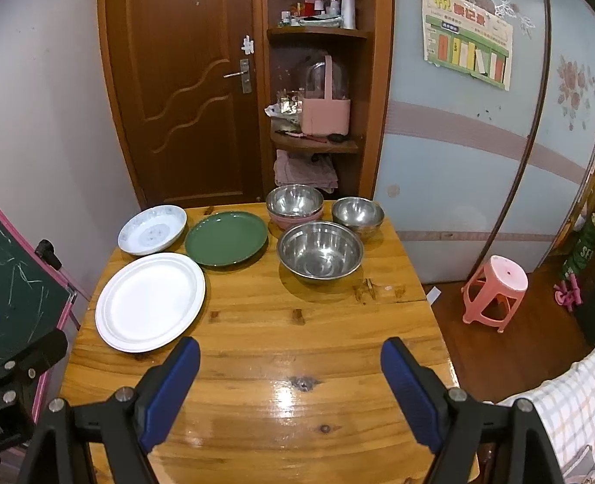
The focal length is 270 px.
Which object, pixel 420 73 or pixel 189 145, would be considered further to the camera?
pixel 189 145

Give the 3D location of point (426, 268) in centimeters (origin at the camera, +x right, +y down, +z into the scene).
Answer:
(66.2, 12.3, 124.3)

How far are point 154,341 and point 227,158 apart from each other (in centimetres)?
129.9

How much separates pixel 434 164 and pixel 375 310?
71.3 centimetres

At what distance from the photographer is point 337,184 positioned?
119.4 cm

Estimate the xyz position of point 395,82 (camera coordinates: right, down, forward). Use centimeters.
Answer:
(30.2, -49.9, 67.2)

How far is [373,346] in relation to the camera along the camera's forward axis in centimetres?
36.7

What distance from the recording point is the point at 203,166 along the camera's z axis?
4.823ft

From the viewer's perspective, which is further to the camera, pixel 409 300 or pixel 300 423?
pixel 409 300

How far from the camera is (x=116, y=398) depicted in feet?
0.198

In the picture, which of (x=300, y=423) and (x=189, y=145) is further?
(x=189, y=145)

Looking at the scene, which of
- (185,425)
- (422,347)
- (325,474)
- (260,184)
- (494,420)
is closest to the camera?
(494,420)

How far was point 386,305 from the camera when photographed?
0.427 m

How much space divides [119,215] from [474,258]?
2.042 metres

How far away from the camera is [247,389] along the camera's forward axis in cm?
31.6

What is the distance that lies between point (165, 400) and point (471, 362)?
134.7 cm

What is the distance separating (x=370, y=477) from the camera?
0.219 metres

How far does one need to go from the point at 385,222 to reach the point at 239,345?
0.432m

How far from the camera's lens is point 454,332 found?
1094 millimetres

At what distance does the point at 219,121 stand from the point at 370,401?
1435 millimetres

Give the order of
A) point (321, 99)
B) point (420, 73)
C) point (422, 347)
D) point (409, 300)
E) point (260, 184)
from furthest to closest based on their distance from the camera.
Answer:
point (260, 184), point (321, 99), point (420, 73), point (409, 300), point (422, 347)

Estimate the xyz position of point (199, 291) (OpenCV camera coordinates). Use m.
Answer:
(-0.167, 0.082, 0.425)

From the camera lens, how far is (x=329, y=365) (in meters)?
0.345
